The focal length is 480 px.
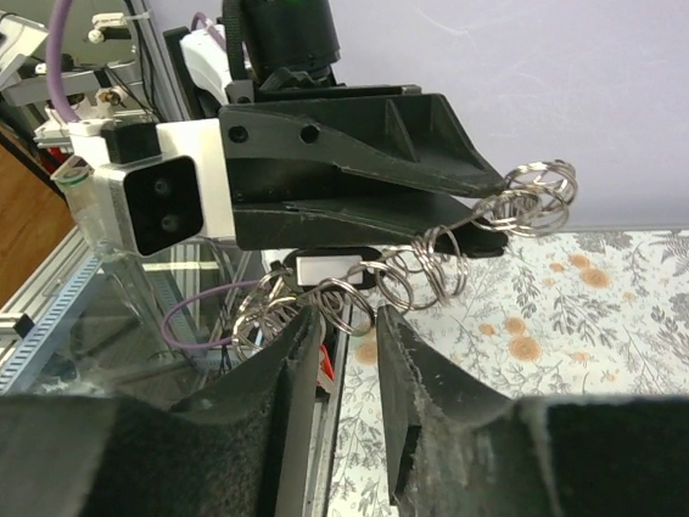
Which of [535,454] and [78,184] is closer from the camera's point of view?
[535,454]

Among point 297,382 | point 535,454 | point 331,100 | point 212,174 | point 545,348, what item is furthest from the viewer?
point 545,348

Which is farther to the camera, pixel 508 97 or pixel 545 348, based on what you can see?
pixel 508 97

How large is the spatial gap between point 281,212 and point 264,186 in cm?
1.8

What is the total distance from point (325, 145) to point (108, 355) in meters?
0.644

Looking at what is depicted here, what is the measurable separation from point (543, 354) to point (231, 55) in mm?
522

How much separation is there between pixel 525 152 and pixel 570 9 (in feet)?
0.717

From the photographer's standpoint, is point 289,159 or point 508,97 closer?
point 289,159

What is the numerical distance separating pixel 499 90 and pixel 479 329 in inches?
14.27

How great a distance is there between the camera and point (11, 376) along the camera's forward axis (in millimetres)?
683

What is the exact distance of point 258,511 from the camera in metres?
0.060

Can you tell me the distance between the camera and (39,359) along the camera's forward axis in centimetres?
70.8

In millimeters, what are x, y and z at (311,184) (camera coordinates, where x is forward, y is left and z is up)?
(222, 16, 35)

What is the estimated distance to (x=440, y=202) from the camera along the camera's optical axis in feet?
0.652

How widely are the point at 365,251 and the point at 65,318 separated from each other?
2.382 ft

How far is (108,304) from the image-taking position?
79.1 centimetres

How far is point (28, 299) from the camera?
81.2 cm

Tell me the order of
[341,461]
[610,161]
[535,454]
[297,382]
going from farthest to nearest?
[610,161] > [341,461] > [297,382] > [535,454]

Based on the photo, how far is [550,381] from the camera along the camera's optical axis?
1.889 feet

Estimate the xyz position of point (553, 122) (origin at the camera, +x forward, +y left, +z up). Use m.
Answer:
(0.738, -0.328, 0.214)

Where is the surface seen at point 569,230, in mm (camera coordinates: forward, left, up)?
(793, -378, 47)

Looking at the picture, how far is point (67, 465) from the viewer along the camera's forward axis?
0.105ft

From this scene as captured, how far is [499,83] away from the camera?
27.95 inches
